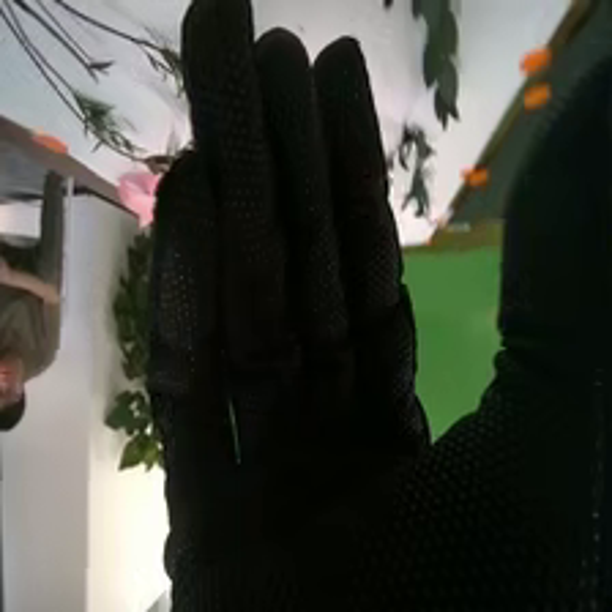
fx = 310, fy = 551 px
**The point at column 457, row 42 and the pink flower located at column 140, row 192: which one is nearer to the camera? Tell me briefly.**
the point at column 457, row 42

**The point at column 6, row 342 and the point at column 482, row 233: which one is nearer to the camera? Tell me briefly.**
the point at column 482, row 233

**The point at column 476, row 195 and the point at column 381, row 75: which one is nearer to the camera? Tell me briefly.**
the point at column 381, row 75

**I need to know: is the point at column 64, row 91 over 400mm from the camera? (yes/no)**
No.

